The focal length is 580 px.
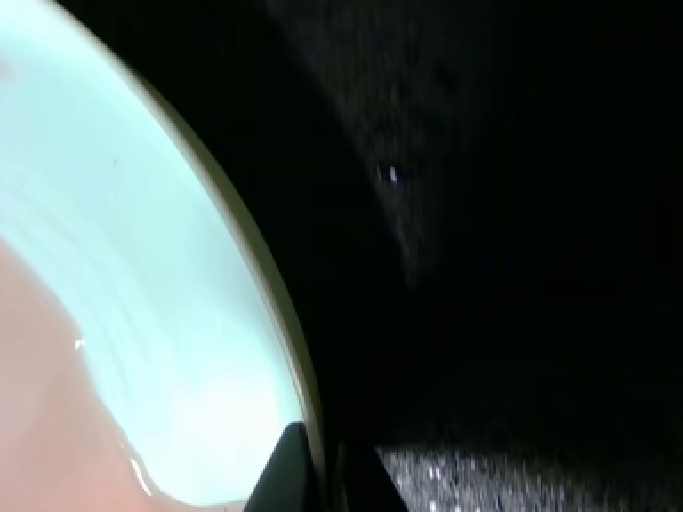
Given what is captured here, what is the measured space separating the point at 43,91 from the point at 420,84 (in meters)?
0.070

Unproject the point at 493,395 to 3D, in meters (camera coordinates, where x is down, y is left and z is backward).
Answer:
(0.024, -0.026, -0.100)

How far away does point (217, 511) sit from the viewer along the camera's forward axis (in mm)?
116

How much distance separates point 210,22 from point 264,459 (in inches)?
3.15

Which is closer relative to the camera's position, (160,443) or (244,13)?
(244,13)

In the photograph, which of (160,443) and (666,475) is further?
(160,443)

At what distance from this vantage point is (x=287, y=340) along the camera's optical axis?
0.332ft

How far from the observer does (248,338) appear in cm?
10.4

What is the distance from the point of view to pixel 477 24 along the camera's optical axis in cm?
8.7

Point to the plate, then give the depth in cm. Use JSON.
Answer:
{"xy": [100, 258], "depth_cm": 11.1}

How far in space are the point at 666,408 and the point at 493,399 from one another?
26 millimetres

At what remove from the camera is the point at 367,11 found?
0.297 ft

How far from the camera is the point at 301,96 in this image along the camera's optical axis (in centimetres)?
9.7

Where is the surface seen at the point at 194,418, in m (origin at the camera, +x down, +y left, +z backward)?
(0.032, 0.029, -0.111)

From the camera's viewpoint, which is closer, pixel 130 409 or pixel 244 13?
pixel 244 13

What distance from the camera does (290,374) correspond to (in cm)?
10.3

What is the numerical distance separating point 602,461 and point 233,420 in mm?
65

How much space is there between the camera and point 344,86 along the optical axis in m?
0.094
